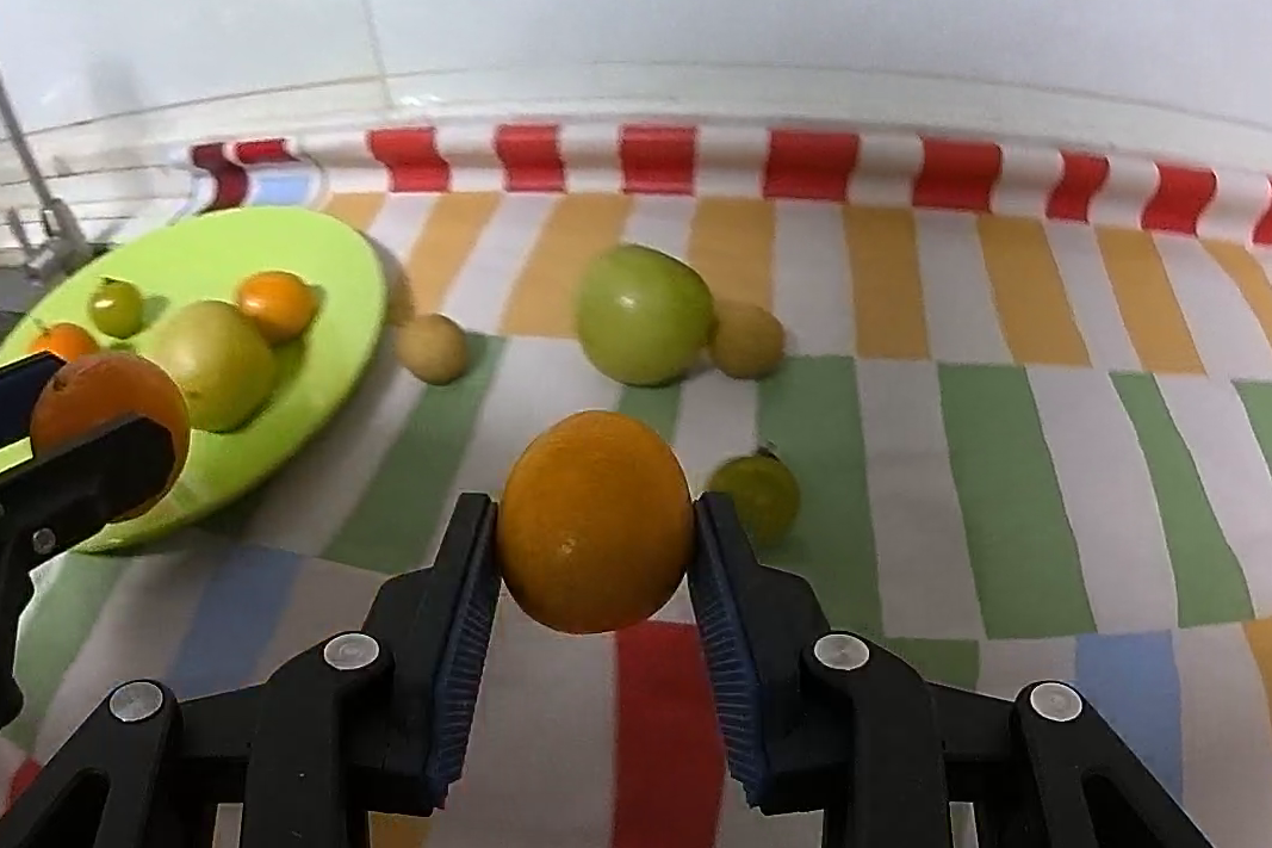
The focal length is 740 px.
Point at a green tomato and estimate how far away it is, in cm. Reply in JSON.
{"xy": [116, 305], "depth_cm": 29.8}
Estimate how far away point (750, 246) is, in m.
0.322
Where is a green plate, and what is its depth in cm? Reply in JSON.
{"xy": [202, 257], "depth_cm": 34.6}
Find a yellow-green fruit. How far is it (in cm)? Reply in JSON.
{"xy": [745, 348], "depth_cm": 25.2}
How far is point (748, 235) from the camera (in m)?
0.329
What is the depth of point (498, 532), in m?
0.112
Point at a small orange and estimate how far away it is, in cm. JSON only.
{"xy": [593, 515], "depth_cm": 10.4}
